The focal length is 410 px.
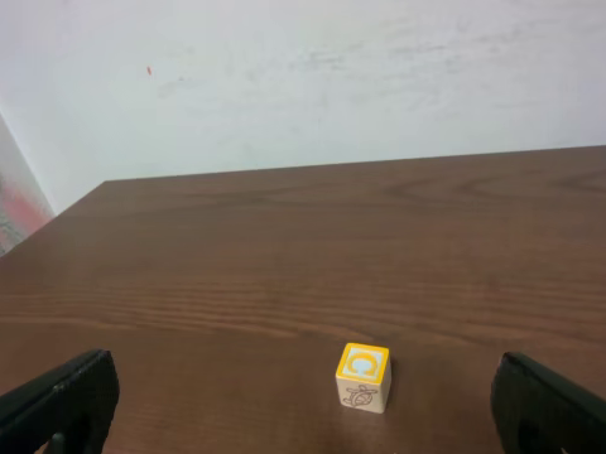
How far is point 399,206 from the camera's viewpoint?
488mm

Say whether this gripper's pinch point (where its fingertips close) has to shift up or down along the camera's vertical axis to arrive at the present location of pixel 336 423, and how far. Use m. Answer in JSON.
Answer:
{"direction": "down", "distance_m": 0.093}

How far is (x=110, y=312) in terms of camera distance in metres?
0.405

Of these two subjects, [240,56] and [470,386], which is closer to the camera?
[470,386]

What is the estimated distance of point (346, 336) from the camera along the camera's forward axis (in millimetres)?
328

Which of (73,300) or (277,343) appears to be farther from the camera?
(73,300)

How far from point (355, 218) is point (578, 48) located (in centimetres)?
35.2

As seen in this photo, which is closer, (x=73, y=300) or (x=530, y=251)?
(x=530, y=251)

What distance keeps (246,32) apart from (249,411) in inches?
20.01

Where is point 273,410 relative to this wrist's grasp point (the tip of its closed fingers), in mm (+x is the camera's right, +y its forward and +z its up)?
(-19, 185, -92)

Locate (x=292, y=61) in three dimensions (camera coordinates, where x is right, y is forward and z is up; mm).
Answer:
(-16, 591, 239)

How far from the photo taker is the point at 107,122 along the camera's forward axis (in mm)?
715

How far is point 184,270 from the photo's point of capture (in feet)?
1.464

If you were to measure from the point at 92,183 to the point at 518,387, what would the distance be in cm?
85.3

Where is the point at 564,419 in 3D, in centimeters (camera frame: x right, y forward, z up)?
(4.5, 7.0, -3.3)

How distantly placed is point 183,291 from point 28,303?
181 mm

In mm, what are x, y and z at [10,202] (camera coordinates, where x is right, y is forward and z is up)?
(-562, 779, 47)

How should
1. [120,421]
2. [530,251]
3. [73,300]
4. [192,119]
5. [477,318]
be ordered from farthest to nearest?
[192,119] > [73,300] > [530,251] > [477,318] > [120,421]

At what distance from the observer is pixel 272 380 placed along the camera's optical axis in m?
0.302

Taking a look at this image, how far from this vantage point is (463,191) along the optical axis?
0.494 m

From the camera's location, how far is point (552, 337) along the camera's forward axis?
293 millimetres

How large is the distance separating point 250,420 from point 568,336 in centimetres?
23.2

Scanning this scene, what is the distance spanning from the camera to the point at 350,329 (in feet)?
1.092

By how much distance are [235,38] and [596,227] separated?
0.510 m

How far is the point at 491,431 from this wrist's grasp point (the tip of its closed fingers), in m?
0.207

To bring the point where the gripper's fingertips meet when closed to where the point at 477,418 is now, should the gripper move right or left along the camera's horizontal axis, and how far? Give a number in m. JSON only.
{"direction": "right", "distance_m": 0.109}

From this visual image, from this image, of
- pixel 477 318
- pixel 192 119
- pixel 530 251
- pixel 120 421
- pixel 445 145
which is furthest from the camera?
pixel 192 119
